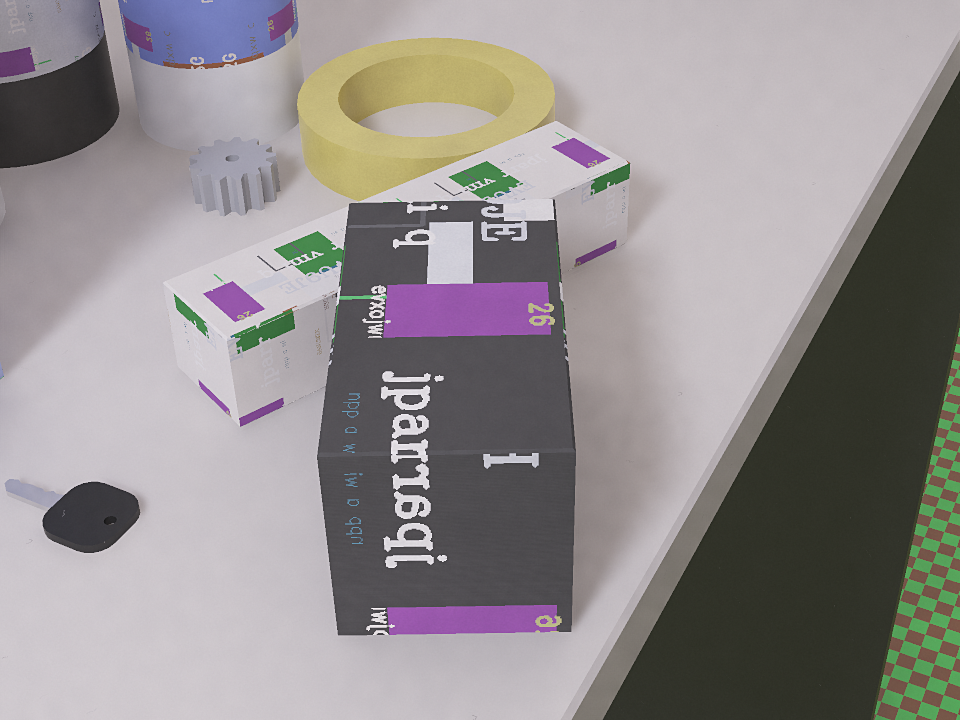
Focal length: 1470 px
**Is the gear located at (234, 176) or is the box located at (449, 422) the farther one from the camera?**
The gear lies farther out.

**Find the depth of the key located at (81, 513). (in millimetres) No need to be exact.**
I'd say 461 mm.

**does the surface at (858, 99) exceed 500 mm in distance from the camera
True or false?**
true

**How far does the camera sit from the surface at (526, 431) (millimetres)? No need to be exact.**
I'd estimate 386 mm.

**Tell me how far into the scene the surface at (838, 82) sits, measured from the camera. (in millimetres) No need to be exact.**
The surface at (838, 82) sits about 687 mm away.

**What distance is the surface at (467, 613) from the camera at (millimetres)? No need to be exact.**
It's 417 mm away.

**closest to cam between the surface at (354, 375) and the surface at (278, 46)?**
I'd say the surface at (354, 375).

